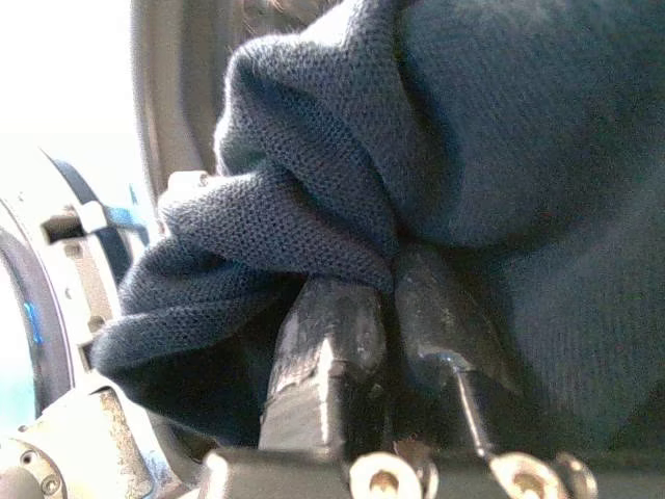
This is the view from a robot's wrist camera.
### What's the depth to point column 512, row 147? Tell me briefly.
Around 2.5 inches.

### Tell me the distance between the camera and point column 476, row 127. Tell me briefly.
Around 2.5 inches.

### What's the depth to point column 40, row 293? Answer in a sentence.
I'd estimate 10.4 inches.

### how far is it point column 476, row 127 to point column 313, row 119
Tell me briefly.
Just about 1.0 inches.

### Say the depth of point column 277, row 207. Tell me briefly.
About 2.6 inches from the camera.

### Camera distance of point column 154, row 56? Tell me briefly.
Approximately 9.4 inches.

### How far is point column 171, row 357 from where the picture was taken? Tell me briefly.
Somewhere near 3.2 inches.

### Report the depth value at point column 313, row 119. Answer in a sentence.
I'd estimate 2.6 inches.

